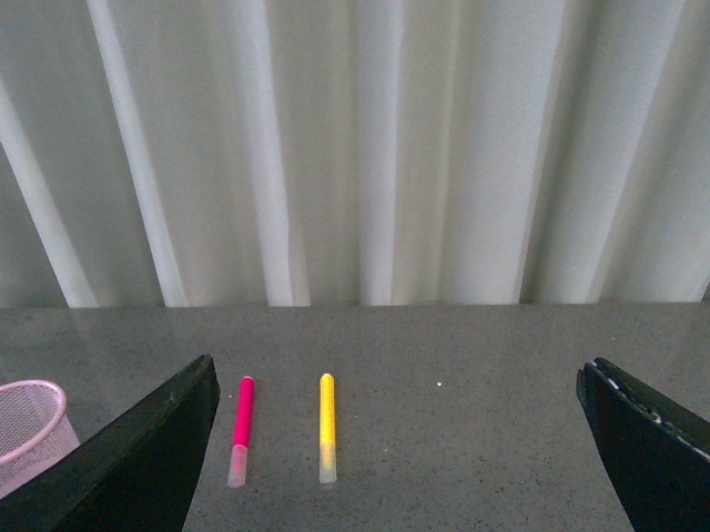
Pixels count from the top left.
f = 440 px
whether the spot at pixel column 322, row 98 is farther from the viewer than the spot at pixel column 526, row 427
Yes

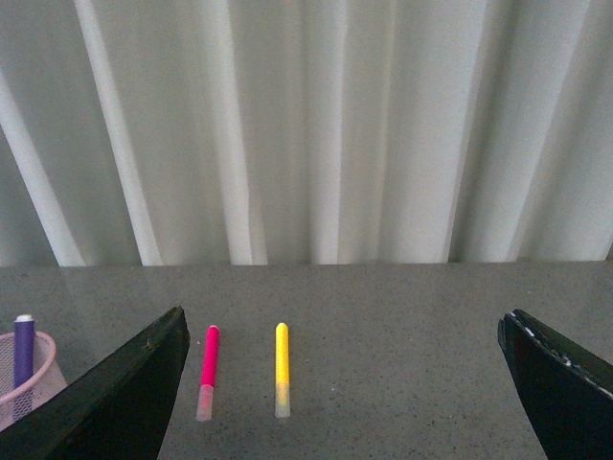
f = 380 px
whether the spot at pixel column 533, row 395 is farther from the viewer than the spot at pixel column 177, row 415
No

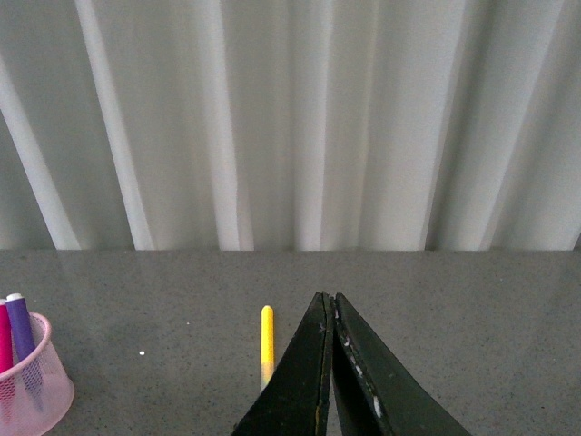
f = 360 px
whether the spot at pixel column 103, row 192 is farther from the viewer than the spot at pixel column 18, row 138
Yes

